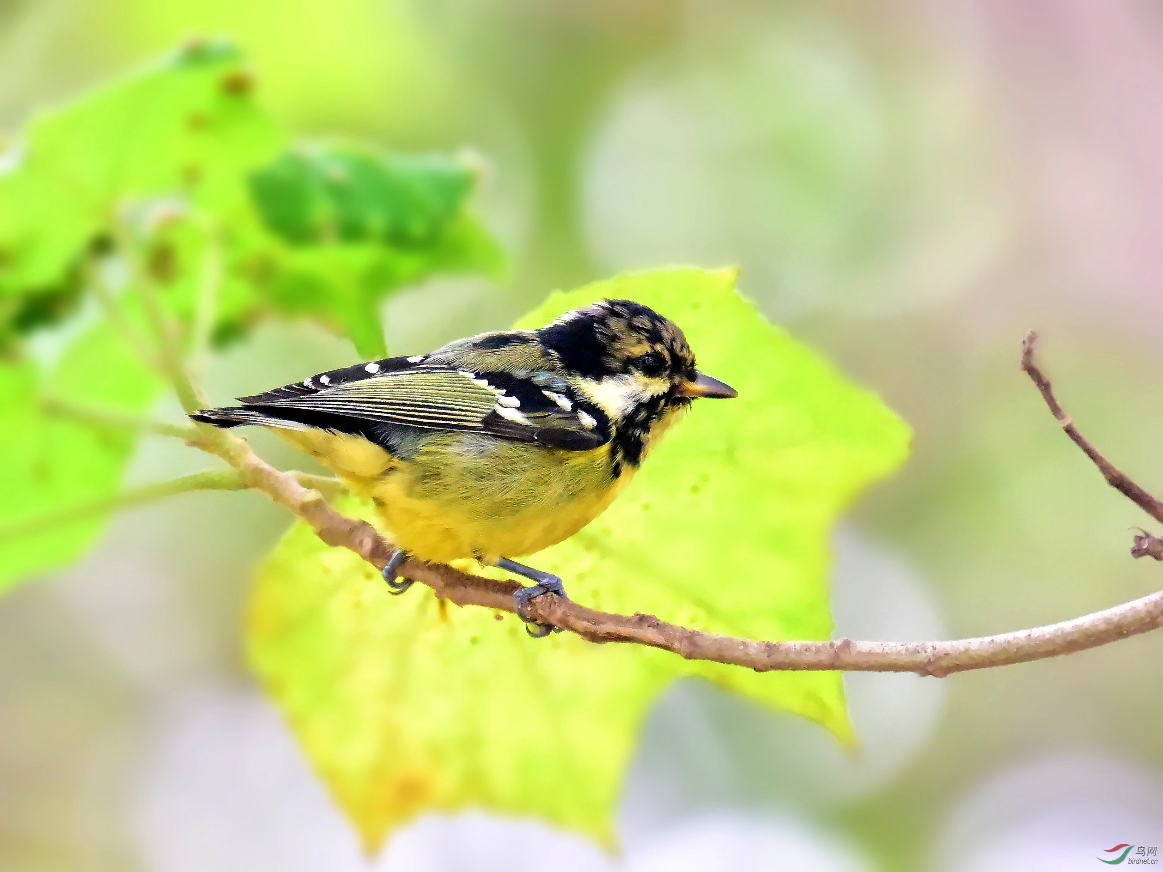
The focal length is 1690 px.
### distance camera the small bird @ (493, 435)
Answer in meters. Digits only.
0.291

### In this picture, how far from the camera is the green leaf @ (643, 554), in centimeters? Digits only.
27.7

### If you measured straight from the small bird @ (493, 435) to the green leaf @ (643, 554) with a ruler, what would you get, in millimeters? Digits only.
35

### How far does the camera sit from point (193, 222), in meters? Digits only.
0.310

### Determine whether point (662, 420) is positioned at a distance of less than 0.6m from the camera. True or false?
True

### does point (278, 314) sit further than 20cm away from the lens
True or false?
True

